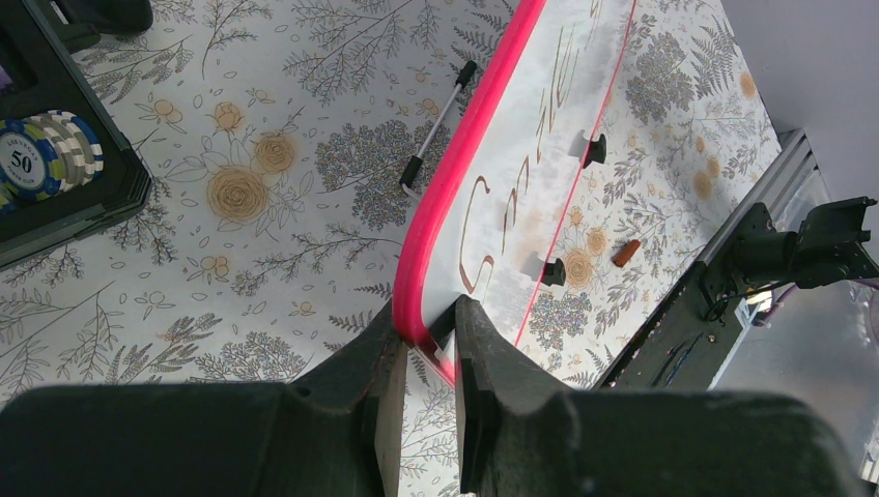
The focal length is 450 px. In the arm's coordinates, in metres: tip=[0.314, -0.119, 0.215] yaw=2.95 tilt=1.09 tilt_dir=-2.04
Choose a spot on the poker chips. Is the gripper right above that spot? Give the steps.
Poker chips: at (31, 162)
Spot straight below the gripper: (309, 313)
Error right in the picture ≈ -0.148 m
Error up in the picture ≈ 0.072 m
Picture right, in the arm's axes = (cos(yaw), sin(yaw)) = (cos(2.95), sin(2.95)) = (-0.982, 0.190)
Picture up, in the arm's axes = (-sin(yaw), cos(yaw)) = (-0.190, -0.982)
Move = error right × picture right + error up × picture up = -0.148 × (-0.982, 0.190) + 0.072 × (-0.190, -0.982) = (0.132, -0.099) m
Target = tip + move = (0.314, -0.119) + (0.132, -0.099) = (0.446, -0.218) m
Length of the move = √(0.132² + (-0.099)²) = 0.165 m
Lined up (within 0.02 m)? 0.165 ≥ 0.02, so no
